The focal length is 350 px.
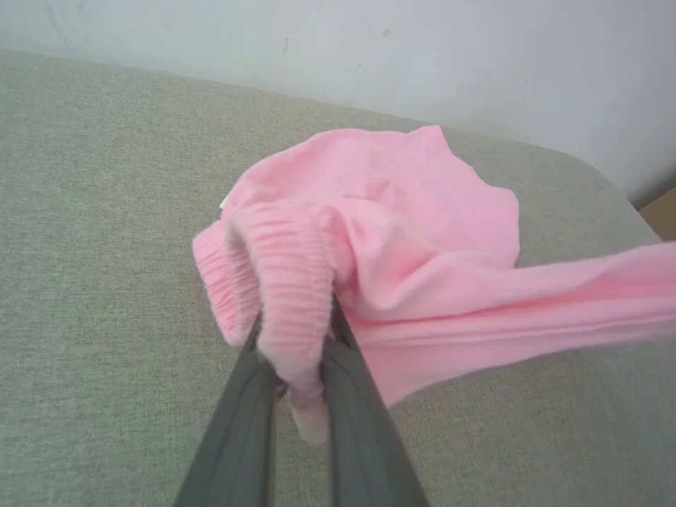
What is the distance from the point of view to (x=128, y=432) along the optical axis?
14.3 centimetres

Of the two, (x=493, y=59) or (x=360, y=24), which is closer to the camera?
(x=360, y=24)

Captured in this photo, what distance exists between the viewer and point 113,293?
16.8cm

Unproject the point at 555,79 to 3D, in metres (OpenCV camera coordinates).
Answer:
(0.360, -0.288, 0.578)

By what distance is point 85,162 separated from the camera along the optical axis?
208 millimetres

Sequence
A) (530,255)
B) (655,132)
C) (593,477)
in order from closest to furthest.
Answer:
(593,477), (530,255), (655,132)

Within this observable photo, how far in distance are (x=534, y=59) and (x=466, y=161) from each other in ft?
0.938

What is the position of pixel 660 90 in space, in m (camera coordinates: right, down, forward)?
(0.604, -0.305, 0.649)

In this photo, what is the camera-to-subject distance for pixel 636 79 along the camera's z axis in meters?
0.612

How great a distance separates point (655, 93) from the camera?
0.655 meters

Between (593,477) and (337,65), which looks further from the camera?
(337,65)

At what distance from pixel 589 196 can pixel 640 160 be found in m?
0.539

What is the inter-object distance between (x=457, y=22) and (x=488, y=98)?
0.531ft

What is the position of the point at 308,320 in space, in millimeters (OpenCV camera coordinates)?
(-6, 14, 74)

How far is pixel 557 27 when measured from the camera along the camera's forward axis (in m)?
0.494

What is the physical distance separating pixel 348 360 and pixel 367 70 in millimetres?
508

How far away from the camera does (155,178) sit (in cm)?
21.9

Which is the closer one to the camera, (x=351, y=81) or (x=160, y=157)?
(x=160, y=157)

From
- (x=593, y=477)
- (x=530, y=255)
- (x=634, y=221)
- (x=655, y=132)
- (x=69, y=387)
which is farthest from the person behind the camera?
(x=655, y=132)

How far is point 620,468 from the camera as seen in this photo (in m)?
0.240

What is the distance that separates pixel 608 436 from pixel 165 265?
31.4cm

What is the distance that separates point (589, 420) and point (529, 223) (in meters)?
0.188

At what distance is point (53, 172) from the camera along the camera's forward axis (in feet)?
0.642
